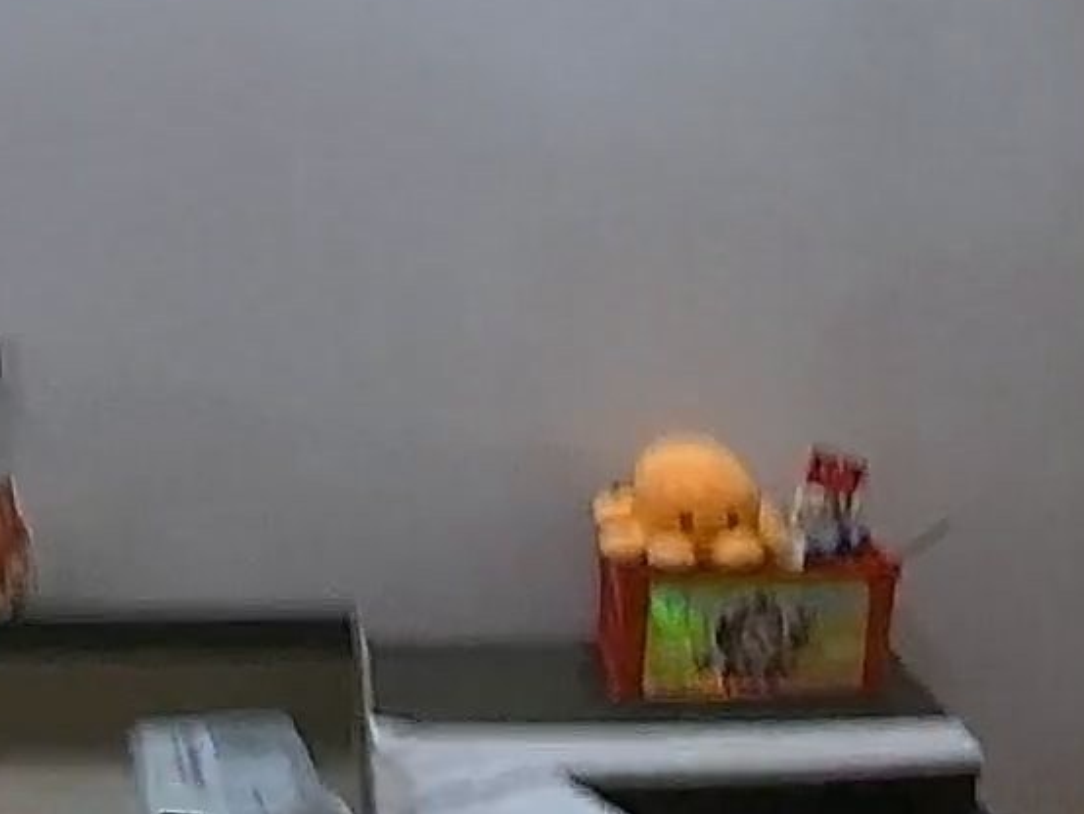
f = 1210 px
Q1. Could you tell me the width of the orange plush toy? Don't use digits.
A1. Twenty centimetres.

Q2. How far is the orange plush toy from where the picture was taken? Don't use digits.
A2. One hundred thirty-one centimetres.

